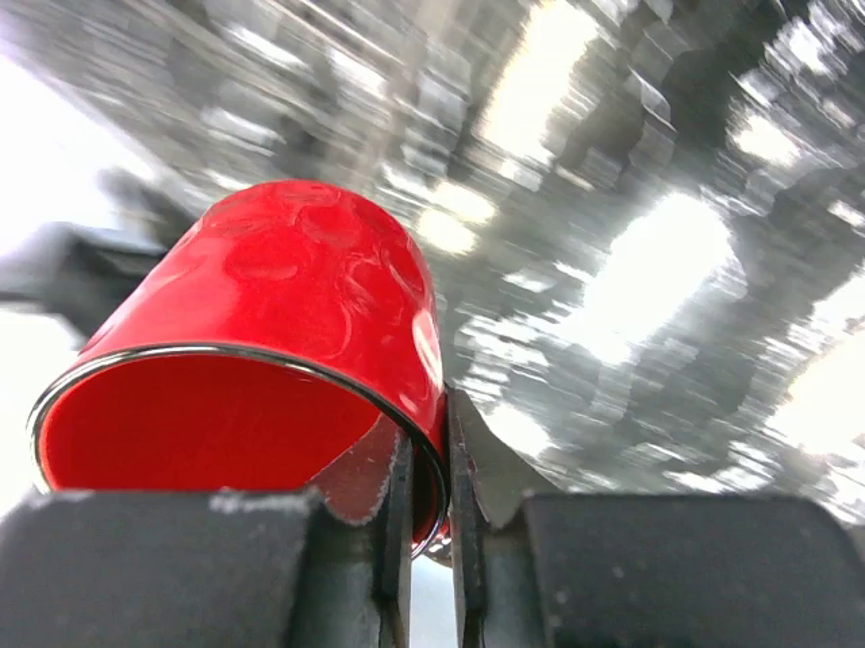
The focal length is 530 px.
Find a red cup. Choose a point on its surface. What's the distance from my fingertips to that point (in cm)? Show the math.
Where the fingertips would meet: at (431, 398), depth ≈ 14.9 cm
Red cup: at (284, 330), depth ≈ 10.3 cm
Forward = object depth - fingertip depth = 10.3 - 14.9 = -4.6 cm
Right of the fingertips ≈ -2.8 cm
Down from the fingertips ≈ -1.9 cm
Total distance = sqrt(forward^2 + right^2 + down^2) = sqrt((-4.6)^2 + (-2.8)^2 + (-1.9)^2) = 5.7 cm
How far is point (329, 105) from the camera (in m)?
0.36
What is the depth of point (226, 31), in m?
0.37
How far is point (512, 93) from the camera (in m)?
0.31
